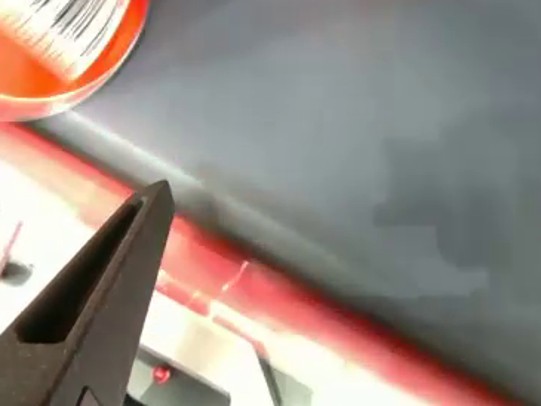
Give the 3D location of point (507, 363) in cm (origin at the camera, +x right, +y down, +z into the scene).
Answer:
(6.6, 4.5, 12.8)

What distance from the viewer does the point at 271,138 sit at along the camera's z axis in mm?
149

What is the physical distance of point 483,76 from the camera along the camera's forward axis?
0.15 m

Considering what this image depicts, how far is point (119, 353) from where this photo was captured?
96 mm

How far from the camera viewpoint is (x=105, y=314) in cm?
9.1

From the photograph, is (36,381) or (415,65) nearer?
(36,381)

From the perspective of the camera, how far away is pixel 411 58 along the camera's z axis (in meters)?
0.15

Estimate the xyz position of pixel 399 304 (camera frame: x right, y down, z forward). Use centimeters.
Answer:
(3.7, 2.9, 13.4)

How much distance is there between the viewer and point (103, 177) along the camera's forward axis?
5.94 inches

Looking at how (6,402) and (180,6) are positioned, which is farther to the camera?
(180,6)

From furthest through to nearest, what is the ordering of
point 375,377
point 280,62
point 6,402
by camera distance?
point 280,62, point 375,377, point 6,402

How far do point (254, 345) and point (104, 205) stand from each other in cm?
6.0

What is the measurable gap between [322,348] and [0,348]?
0.08 meters

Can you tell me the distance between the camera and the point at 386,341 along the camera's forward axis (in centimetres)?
13.2

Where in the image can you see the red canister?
(49, 30)

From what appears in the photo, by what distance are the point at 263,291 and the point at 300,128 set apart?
0.05 meters

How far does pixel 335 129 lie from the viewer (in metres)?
0.15

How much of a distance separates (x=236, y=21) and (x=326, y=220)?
0.232ft
